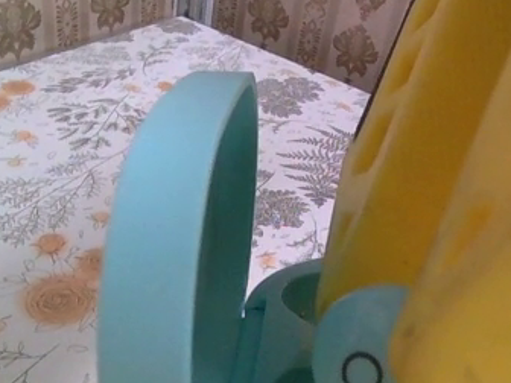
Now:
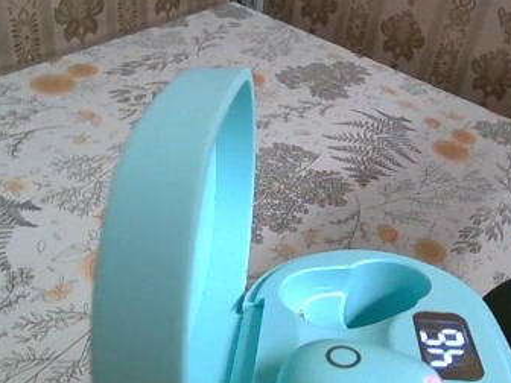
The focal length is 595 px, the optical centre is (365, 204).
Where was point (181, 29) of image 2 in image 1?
[126, 44]
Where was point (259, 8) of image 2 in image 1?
[207, 22]
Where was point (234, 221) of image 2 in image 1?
moved
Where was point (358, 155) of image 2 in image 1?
[313, 174]
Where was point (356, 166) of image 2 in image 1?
[312, 185]
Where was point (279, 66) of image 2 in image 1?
hidden
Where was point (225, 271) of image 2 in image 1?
moved
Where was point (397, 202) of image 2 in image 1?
hidden
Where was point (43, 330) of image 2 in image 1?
out of view
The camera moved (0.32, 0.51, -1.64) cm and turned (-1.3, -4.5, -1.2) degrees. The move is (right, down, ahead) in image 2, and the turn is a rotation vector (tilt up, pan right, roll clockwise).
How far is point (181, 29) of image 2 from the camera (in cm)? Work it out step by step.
Same point in image 1: (126, 44)
Lens distortion: small
Without the rotation = (126, 44) rotated by (1.3, 4.5, 1.2) degrees = (181, 30)
Parallax in y = 30 - 29 = 1 px, too small to triangulate
Estimated depth ≈ 74.2 cm
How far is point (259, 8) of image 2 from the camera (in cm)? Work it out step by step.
Same point in image 1: (207, 22)
Lens distortion: small
Without the rotation = (207, 22) rotated by (1.3, 4.5, 1.2) degrees = (259, 8)
Parallax in x = 259 - 259 = 0 px, too small to triangulate
Estimated depth ≈ 90.3 cm
